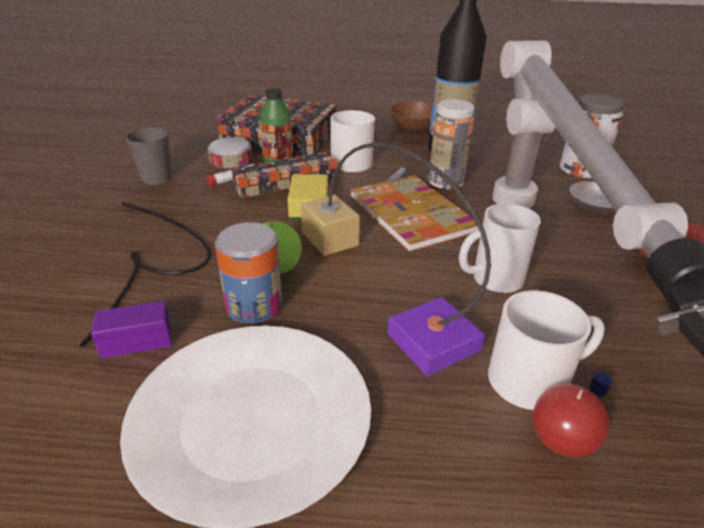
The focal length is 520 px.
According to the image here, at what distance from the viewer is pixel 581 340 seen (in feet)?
1.659

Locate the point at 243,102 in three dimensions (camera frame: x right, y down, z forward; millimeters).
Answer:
(-245, -365, 1168)

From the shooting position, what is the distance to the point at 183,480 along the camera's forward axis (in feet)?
1.539

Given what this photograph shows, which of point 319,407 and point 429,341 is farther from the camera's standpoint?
point 429,341

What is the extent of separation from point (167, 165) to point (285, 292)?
1.373 ft

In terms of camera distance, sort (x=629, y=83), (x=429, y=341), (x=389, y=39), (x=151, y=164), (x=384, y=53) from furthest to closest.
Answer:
(x=389, y=39) > (x=384, y=53) > (x=629, y=83) > (x=151, y=164) > (x=429, y=341)

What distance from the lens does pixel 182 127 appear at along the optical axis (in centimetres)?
120.5

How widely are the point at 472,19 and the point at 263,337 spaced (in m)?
0.712

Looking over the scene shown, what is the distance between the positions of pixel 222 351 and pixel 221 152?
1.733 ft

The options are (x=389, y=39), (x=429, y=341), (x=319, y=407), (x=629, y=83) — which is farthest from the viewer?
(x=389, y=39)

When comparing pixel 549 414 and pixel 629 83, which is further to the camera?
pixel 629 83

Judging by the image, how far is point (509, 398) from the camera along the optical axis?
0.559 meters

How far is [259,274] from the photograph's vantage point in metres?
0.612

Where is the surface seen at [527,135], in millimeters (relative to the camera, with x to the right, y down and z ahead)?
(286, -209, 841)

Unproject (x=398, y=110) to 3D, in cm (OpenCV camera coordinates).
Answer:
(11.2, -36.8, 123.6)

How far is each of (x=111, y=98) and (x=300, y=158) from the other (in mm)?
701

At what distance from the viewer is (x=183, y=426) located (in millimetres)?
524

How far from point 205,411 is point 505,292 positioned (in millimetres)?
424

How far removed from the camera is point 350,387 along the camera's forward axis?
0.552 m

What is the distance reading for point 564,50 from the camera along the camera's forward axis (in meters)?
1.888

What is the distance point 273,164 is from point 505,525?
71.4 cm

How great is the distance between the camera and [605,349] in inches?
24.77
